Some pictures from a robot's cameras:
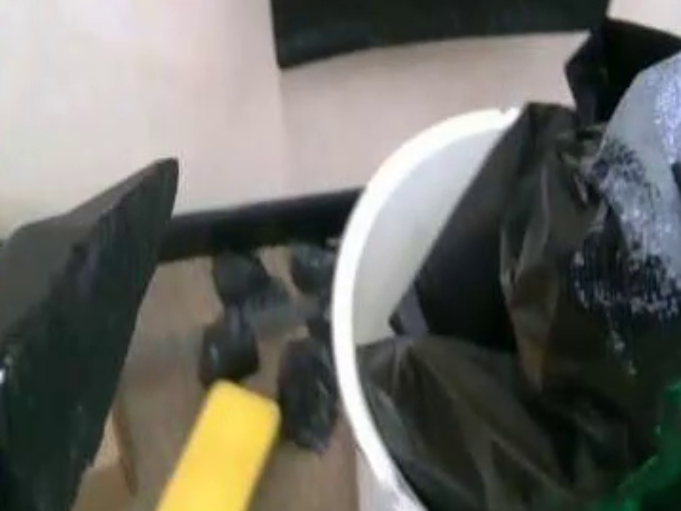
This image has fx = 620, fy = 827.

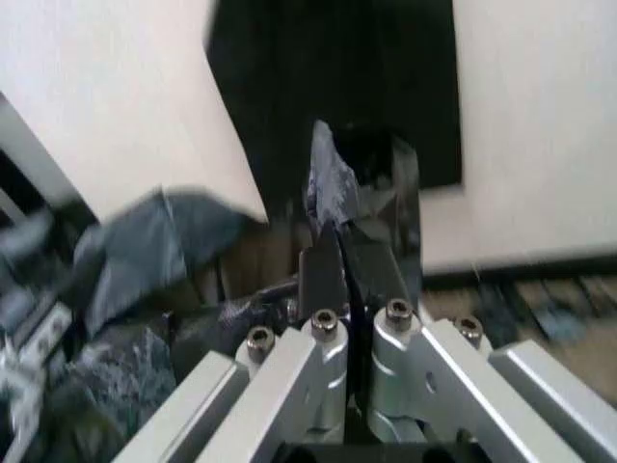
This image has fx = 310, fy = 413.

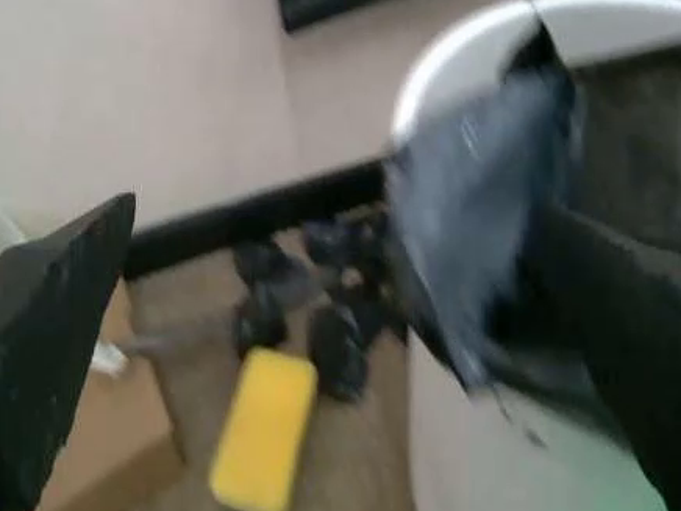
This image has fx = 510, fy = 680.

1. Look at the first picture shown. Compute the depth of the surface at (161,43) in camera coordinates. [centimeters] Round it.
53 cm
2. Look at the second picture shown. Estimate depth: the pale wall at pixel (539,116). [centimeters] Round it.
39 cm
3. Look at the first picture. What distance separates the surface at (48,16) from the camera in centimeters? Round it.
50 cm
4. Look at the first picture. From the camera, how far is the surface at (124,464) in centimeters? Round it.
53 cm
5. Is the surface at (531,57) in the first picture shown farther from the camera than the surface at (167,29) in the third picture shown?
yes
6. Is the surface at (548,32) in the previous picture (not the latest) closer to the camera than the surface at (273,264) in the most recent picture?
yes
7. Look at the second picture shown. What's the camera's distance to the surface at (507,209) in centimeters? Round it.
47 cm
